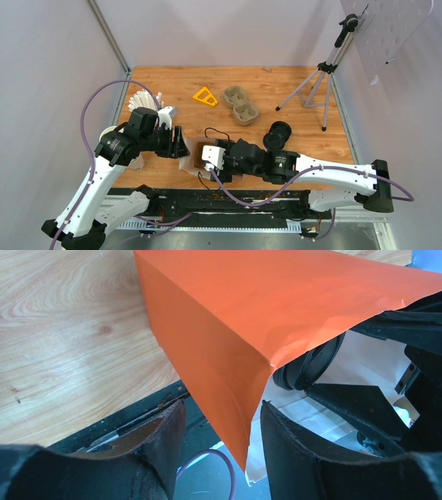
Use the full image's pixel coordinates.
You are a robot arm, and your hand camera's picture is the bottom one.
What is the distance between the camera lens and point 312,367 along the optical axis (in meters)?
0.203

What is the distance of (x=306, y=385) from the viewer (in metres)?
0.222

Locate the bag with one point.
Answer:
(234, 328)

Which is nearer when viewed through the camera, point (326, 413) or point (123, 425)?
point (326, 413)

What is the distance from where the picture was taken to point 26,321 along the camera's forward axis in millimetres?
269

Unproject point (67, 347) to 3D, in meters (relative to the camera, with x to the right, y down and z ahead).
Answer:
(-0.209, -0.038, 0.294)

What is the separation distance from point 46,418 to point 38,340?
0.105 meters

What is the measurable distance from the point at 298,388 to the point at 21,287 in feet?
1.088

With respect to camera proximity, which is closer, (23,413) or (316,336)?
(316,336)

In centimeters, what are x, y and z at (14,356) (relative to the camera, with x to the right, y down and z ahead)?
(-25.7, -2.5, 27.2)

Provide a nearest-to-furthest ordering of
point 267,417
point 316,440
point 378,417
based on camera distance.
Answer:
point 316,440 < point 267,417 < point 378,417

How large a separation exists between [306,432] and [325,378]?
0.164 metres

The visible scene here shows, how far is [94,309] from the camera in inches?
11.74

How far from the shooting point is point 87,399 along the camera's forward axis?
320mm

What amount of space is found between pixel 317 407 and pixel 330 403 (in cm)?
2.8

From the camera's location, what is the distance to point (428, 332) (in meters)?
0.136

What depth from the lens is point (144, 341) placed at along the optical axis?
33.7cm

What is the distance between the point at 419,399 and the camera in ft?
0.645
